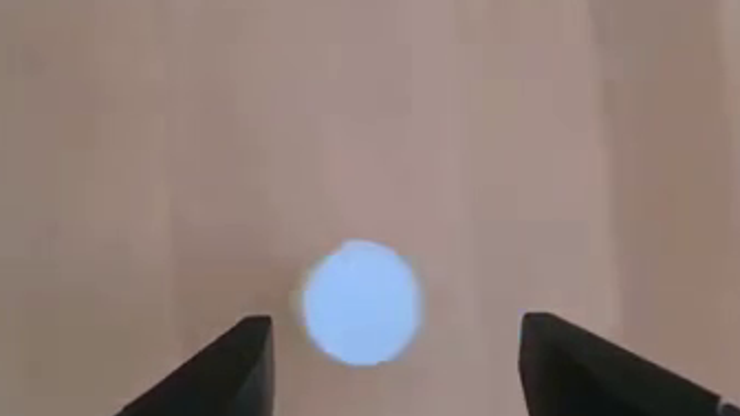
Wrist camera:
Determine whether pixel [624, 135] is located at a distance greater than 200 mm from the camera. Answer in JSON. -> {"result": true}
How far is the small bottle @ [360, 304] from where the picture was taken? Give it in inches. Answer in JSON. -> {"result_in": 6.1}
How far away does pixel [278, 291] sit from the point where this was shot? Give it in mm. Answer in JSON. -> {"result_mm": 215}
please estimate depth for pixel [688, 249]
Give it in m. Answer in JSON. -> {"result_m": 0.241}
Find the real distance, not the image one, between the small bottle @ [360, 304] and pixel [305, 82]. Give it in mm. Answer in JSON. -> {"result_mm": 90}
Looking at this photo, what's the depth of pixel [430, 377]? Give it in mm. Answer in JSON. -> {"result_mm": 221}
